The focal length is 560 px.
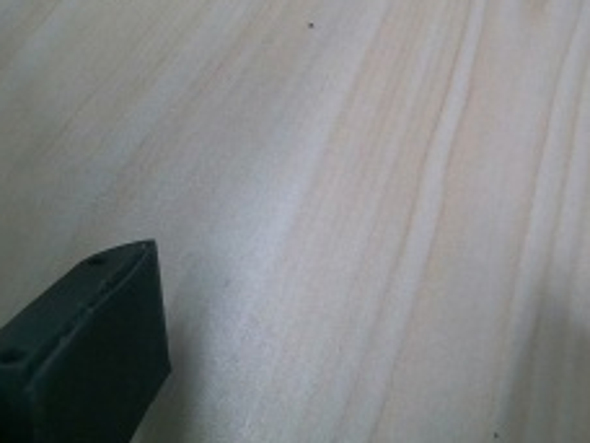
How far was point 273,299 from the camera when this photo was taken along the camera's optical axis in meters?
0.109

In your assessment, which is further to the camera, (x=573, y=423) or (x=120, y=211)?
(x=120, y=211)

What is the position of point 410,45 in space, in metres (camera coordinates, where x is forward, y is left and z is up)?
(0.141, -0.029, 0.044)

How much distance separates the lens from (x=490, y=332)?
0.103m

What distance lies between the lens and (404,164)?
123 millimetres

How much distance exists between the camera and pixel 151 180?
12.4 cm

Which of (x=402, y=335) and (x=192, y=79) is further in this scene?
(x=192, y=79)

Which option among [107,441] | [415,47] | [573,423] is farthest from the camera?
[415,47]

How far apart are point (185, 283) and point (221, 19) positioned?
0.074m

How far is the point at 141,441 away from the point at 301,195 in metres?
0.056

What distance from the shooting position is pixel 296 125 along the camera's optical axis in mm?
130

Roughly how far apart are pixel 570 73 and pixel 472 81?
2.5 centimetres

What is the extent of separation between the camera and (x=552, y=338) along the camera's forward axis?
10.2cm

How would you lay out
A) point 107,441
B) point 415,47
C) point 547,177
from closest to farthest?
point 107,441
point 547,177
point 415,47

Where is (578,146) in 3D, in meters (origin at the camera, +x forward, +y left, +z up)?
(0.123, -0.064, 0.017)

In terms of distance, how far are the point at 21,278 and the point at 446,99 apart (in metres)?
0.099

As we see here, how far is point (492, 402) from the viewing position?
97mm

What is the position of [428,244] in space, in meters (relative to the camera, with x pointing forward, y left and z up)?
(0.113, -0.027, -0.005)

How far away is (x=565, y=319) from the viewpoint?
10.3 centimetres

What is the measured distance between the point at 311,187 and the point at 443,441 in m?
0.057

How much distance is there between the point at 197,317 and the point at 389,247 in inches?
1.57

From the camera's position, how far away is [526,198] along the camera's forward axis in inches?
4.60
